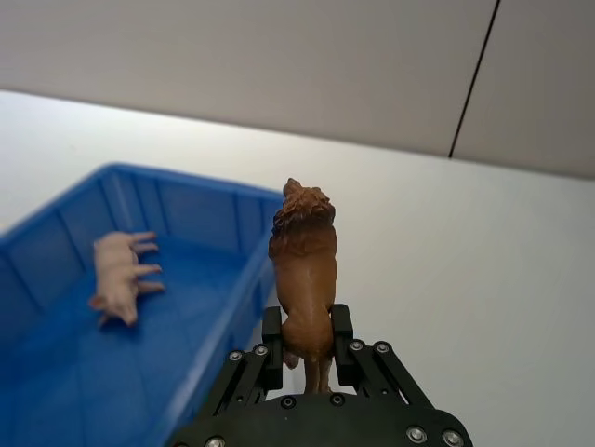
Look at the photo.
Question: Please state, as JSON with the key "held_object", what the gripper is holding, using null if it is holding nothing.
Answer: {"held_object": "brown toy lion"}

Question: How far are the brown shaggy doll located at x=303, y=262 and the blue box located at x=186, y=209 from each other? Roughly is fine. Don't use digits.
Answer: nineteen centimetres

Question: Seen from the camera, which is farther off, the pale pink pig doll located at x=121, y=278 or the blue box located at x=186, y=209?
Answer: the blue box

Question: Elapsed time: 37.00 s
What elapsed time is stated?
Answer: 37.00 s

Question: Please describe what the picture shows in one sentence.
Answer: A black gripper holds a brown animal figurine with a darker mane above a white surface, beside a blue bin in which a pink toy pig lies on its side.

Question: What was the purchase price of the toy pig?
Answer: The photo cannot tell.

